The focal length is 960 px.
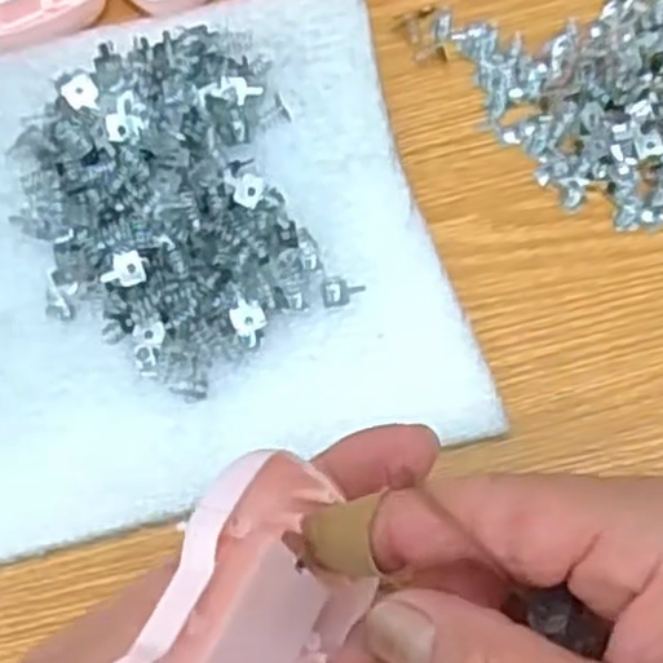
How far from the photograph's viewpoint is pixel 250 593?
20.7 cm

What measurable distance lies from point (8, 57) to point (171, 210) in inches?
4.19

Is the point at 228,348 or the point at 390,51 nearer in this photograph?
the point at 228,348

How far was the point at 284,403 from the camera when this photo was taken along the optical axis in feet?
0.98

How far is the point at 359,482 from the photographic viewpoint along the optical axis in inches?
9.49

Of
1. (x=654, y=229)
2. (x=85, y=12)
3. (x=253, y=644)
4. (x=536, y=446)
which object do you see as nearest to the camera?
(x=253, y=644)

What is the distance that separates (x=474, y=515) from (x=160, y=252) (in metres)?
0.15

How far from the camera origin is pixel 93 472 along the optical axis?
29.1 cm

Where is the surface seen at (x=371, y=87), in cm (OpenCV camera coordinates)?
(1.4, -8.7, 34.8)

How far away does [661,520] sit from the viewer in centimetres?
18.2

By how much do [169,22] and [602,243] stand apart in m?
0.17

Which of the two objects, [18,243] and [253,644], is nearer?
[253,644]

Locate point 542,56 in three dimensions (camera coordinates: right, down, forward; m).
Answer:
(0.076, -0.099, 0.356)

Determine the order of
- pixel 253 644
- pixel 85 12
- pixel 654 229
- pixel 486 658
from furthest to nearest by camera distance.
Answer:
pixel 85 12 → pixel 654 229 → pixel 253 644 → pixel 486 658

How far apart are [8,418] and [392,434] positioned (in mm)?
131

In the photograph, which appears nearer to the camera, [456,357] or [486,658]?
[486,658]

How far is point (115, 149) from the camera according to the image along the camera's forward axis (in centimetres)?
31.6

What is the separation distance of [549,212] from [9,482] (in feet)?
0.65

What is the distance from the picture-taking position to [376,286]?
315 mm

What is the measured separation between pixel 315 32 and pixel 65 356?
150mm

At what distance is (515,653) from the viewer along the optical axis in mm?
183

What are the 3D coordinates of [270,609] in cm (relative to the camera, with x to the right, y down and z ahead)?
(-1.4, 6.2, 21.1)

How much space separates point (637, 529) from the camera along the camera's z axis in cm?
18.1
